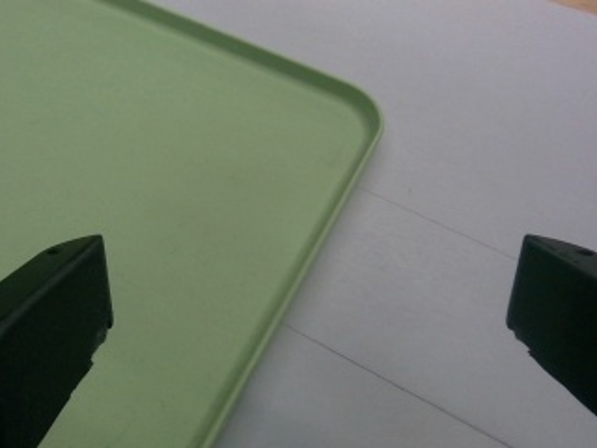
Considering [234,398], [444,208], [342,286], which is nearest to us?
[234,398]

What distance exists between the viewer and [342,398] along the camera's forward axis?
176 millimetres

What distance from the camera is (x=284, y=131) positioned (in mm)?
244

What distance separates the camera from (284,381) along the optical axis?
17.6 centimetres

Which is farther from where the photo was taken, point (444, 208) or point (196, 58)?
point (196, 58)

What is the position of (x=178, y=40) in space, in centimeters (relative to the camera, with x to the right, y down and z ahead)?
(-8.4, -12.8, 27.6)

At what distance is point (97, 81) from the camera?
25.0 cm

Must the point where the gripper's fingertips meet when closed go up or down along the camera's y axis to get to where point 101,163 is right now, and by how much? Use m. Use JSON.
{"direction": "up", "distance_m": 0.040}

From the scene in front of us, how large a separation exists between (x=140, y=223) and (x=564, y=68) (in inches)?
12.09

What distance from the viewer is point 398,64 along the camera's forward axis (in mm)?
285

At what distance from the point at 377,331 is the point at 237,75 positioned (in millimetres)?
181

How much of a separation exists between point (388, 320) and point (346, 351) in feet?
0.089

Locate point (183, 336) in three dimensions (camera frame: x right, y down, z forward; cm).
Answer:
(-5.1, 5.0, 17.8)

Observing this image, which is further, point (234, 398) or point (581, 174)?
point (581, 174)

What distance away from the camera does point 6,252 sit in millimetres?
184

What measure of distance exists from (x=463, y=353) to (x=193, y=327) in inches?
4.96

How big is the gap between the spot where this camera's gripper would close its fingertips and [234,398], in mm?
83

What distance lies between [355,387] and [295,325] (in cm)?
3.7

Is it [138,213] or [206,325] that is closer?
[206,325]

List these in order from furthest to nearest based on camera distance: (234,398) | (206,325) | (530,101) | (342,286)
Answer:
(530,101) → (342,286) → (206,325) → (234,398)

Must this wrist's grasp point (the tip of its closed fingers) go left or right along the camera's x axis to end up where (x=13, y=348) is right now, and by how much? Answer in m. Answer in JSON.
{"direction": "left", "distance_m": 0.043}

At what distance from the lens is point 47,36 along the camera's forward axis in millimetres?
269

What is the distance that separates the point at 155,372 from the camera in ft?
0.551

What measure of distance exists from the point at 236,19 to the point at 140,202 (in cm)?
16.6

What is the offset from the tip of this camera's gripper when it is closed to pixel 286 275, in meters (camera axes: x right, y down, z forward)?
(-0.007, 0.019, 0.087)

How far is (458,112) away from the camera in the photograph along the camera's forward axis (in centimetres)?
27.0

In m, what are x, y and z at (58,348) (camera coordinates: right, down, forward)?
(-0.042, 0.022, 0.068)
